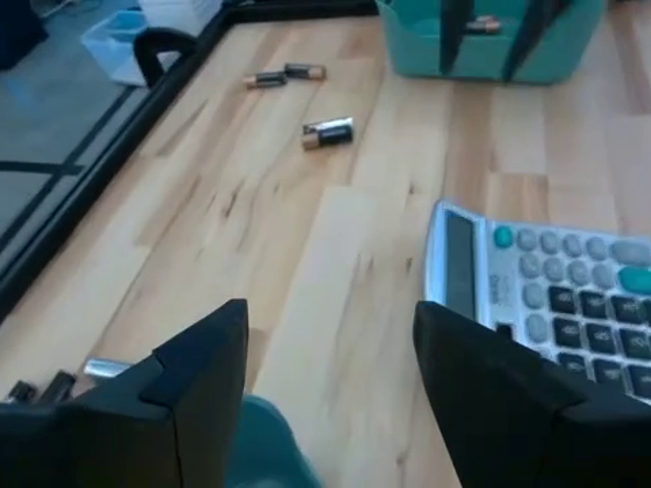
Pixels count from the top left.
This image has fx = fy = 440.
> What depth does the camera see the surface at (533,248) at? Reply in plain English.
Looking through the camera, the surface at (533,248) is about 28.7 cm away.
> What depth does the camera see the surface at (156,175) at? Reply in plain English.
Looking through the camera, the surface at (156,175) is about 43.2 cm away.
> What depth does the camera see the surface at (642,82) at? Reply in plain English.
Looking through the camera, the surface at (642,82) is about 41.6 cm away.
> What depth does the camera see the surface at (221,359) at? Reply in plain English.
Looking through the camera, the surface at (221,359) is about 7.9 cm away.
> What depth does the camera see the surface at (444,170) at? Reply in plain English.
Looking through the camera, the surface at (444,170) is about 37.9 cm away.
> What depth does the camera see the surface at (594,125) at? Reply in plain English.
Looking through the camera, the surface at (594,125) is about 38.8 cm away.
